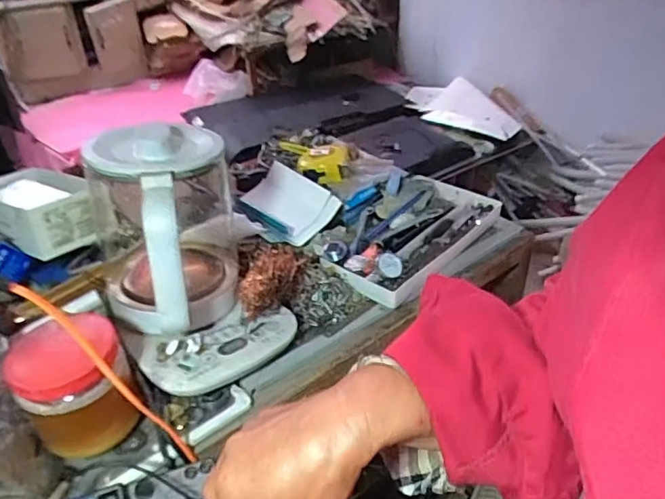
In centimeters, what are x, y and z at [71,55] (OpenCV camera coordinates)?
(-111.2, -82.5, 230.3)

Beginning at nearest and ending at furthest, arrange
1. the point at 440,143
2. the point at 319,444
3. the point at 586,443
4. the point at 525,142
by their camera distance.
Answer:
the point at 586,443, the point at 319,444, the point at 440,143, the point at 525,142

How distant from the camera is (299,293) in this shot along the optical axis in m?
0.652

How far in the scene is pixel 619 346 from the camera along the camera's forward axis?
0.213 meters

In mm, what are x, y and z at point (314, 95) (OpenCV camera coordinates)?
(-81, -685, 2409)

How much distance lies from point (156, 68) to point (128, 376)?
2.302m

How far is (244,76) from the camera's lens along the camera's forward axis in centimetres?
218.8

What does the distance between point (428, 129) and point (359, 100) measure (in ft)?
1.036

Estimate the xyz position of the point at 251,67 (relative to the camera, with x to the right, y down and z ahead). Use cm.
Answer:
(-32.8, -73.5, 218.1)

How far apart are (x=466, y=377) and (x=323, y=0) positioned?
1853 mm

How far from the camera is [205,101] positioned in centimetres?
224.2

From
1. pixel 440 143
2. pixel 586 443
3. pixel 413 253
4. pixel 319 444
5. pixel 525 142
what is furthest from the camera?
pixel 525 142

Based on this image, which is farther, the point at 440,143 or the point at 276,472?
the point at 440,143

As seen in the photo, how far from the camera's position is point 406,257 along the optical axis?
699 mm

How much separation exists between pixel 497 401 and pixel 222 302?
34.8 centimetres

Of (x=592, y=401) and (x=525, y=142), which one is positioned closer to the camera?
(x=592, y=401)

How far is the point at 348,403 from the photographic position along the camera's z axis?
0.322 meters

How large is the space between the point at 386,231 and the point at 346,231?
0.057m

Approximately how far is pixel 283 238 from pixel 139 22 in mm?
2040

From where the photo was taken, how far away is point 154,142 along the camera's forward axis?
0.510m

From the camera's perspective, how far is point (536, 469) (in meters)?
0.330

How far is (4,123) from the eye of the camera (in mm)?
1873

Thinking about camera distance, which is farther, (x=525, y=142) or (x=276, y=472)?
(x=525, y=142)
